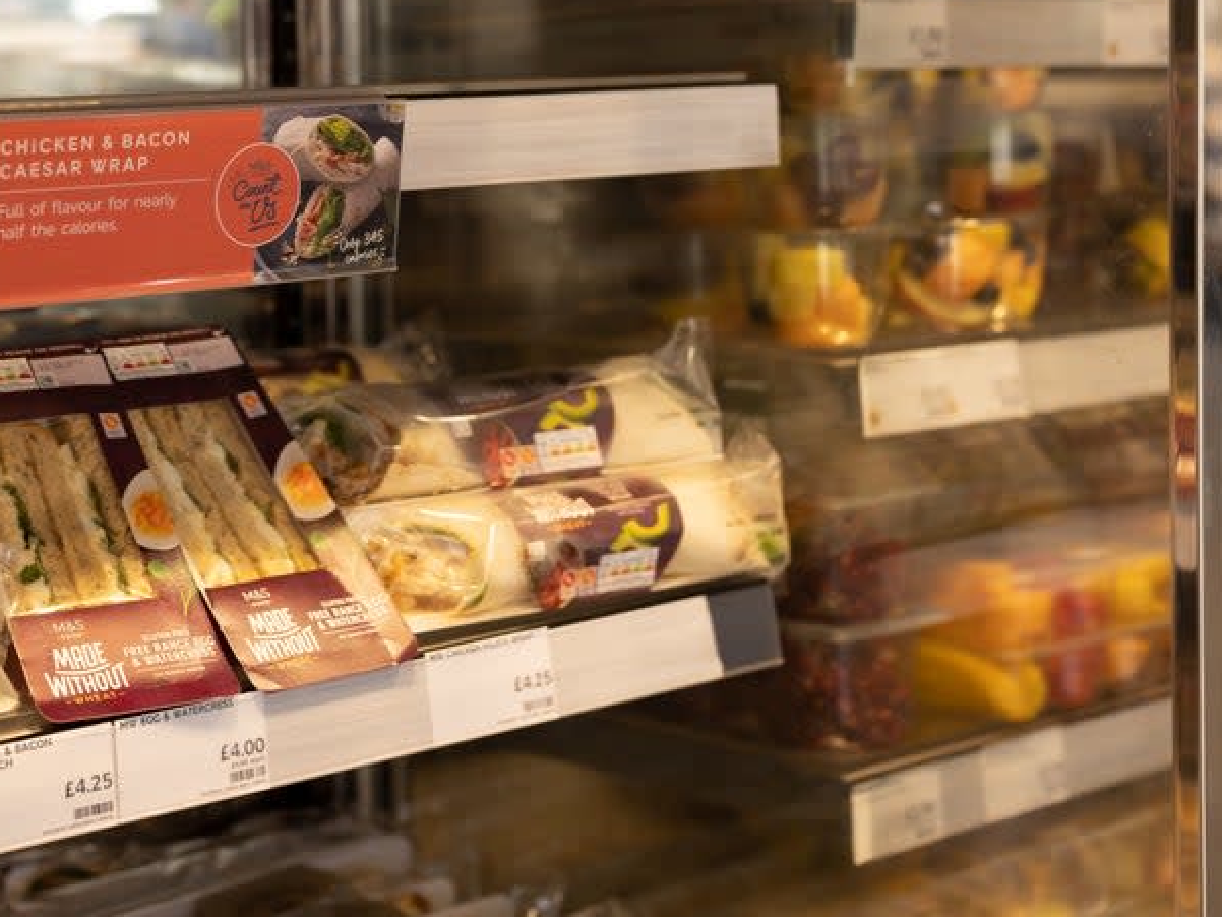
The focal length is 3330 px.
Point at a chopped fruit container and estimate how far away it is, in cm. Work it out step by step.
Pixel: (966, 273)
Opposite edges: (891, 291), (1046, 255)
Apparent span = √((1046 − 891)² + (291 − 255)²) = 159 px
Actual span ≈ 8.4 cm
Distance = focal length × actual span / apparent span = 3330 × 8.4 / 159 = 175.9 cm
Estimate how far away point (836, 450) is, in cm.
168.1
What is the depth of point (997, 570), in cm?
175.8
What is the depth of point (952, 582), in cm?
174.4
